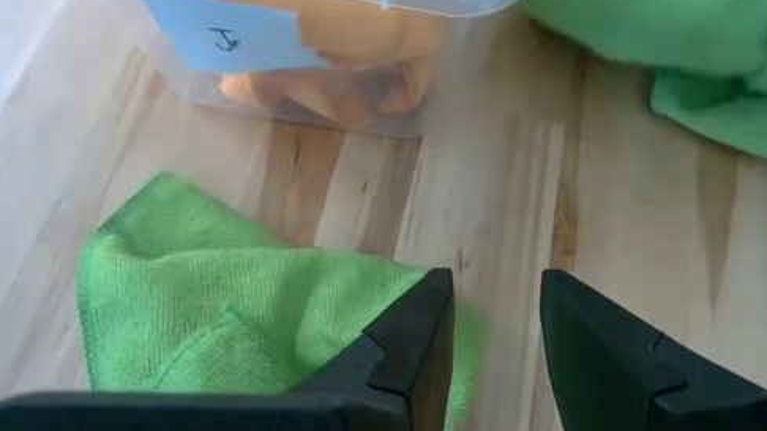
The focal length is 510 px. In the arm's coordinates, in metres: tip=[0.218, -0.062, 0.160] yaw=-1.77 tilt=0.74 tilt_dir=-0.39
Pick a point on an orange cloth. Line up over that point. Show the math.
Orange cloth: at (377, 43)
Going straight down, the gripper lands at: (421, 363)
Gap right in the picture ≈ -0.031 m
Gap up in the picture ≈ 0.125 m
Picture right, in the arm's axes = (cos(yaw), sin(yaw)) = (cos(-1.77), sin(-1.77)) = (-0.198, -0.980)
Picture up, in the arm's axes = (-sin(yaw), cos(yaw)) = (0.980, -0.198)
Move = gap right * picture right + gap up * picture up = -0.031 * (-0.198, -0.980) + 0.125 * (0.980, -0.198) = (0.129, 0.006) m
Goal = tip + move = (0.218, -0.062) + (0.129, 0.006) = (0.347, -0.056) m
Distance to move = sqrt(0.129^2 + 0.006^2) = 0.129 m
Lined up before the move (within 0.02 m)? 0.129 >= 0.02, so no
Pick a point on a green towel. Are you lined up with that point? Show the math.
Green towel: at (223, 311)
Going straight down, the gripper lands at: (421, 363)
Gap right in the picture ≈ -0.091 m
Gap up in the picture ≈ 0.017 m
Picture right, in the arm's axes = (cos(yaw), sin(yaw)) = (cos(-1.77), sin(-1.77)) = (-0.198, -0.980)
Picture up, in the arm's axes = (-sin(yaw), cos(yaw)) = (0.980, -0.198)
Move = gap right * picture right + gap up * picture up = -0.091 * (-0.198, -0.980) + 0.017 * (0.980, -0.198) = (0.035, 0.086) m
Goal = tip + move = (0.218, -0.062) + (0.035, 0.086) = (0.253, 0.024) m
Distance to move = sqrt(0.035^2 + 0.086^2) = 0.093 m
Lined up (within 0.02 m)? 0.093 >= 0.02, so no
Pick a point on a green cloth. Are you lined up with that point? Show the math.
Green cloth: at (679, 7)
Going straight down, the gripper lands at: (421, 363)
Gap right in the picture ≈ 0.148 m
Gap up in the picture ≈ 0.205 m
Picture right, in the arm's axes = (cos(yaw), sin(yaw)) = (cos(-1.77), sin(-1.77)) = (-0.198, -0.980)
Picture up, in the arm's axes = (-sin(yaw), cos(yaw)) = (0.980, -0.198)
Move = gap right * picture right + gap up * picture up = 0.148 * (-0.198, -0.980) + 0.205 * (0.980, -0.198) = (0.172, -0.186) m
Goal = tip + move = (0.218, -0.062) + (0.172, -0.186) = (0.390, -0.248) m
Distance to move = sqrt(0.172^2 + (-0.186)^2) = 0.253 m
Lined up (within 0.02 m)? 0.253 >= 0.02, so no
